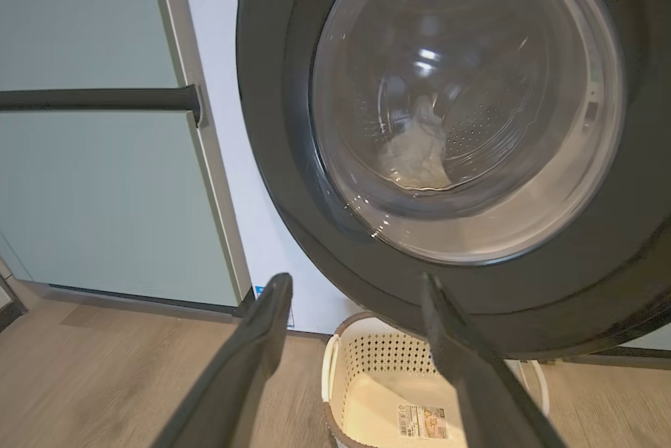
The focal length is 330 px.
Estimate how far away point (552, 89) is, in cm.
38.0
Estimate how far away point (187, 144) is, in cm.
48.1
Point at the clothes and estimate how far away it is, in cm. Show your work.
Location: (416, 156)
Edge pixels: (382, 147), (446, 140)
Size in pixels = sqrt((446 - 382)**2 + (147 - 140)**2) = 64 px
True size ~ 8.9 cm
Distance from the camera = focal length * true size / size in pixels = 330 * 8.9 / 64 = 45.9 cm
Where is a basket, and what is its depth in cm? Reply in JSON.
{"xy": [386, 339], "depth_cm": 60.7}
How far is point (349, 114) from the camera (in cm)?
44.6
